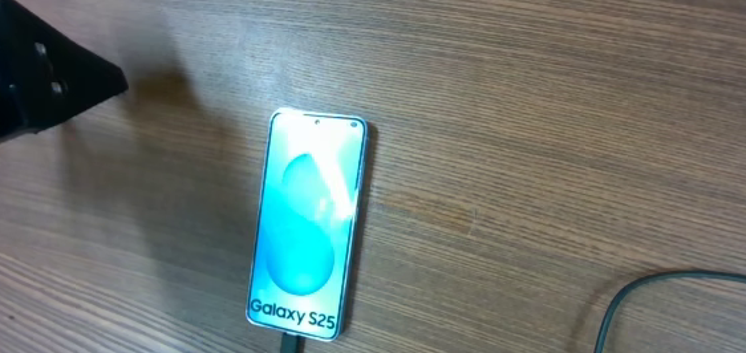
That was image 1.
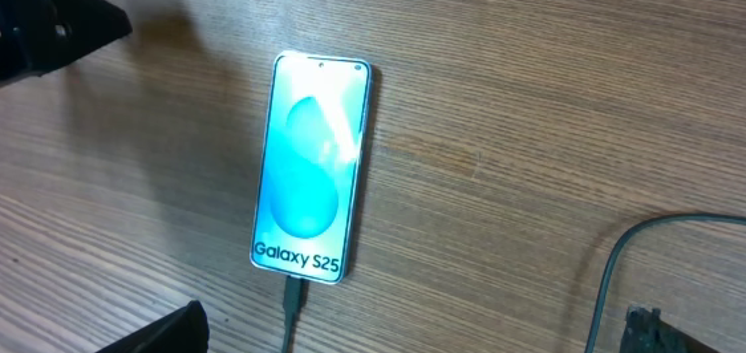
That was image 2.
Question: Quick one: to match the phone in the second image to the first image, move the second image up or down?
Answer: down

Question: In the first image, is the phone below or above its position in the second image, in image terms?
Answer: below

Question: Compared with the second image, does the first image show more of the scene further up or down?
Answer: up

